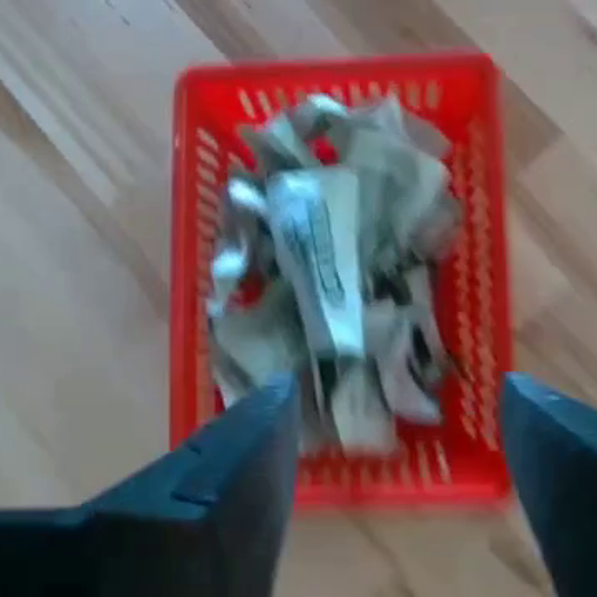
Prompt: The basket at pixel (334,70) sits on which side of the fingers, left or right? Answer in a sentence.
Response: To line up with the basket at pixel (334,70), the gripper must shift left.

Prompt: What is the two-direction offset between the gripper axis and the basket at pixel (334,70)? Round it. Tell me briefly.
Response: Move 2 cm to the left and 7 cm up.

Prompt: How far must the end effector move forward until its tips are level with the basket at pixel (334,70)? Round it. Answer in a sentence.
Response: Moving straight along its axis, the tool tip reaches the level of the basket at pixel (334,70) after 11 cm.

